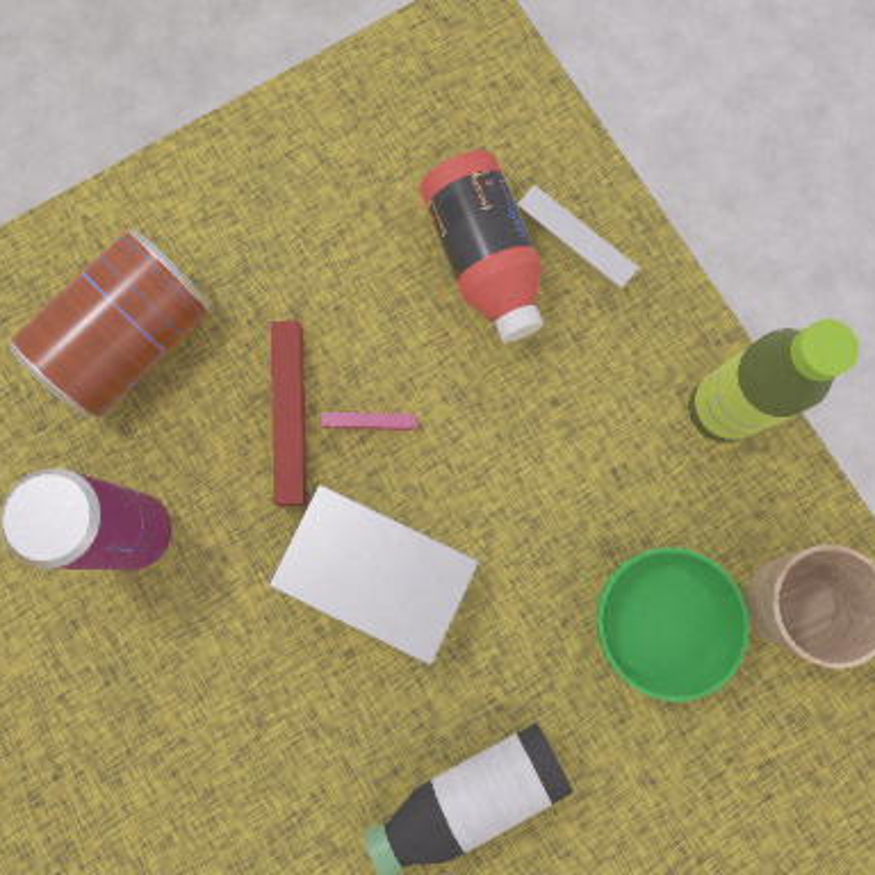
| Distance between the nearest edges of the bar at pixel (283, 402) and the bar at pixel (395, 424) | 1.3 cm |
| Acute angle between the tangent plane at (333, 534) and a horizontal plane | 0° |
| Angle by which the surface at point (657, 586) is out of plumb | 90° |
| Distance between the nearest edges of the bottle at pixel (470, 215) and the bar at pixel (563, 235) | 0.9 cm |
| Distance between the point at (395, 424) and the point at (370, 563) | 9.8 cm |
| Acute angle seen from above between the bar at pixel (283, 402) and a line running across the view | 87° |
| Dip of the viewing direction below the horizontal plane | 80° |
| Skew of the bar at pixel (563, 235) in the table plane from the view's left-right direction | 41° |
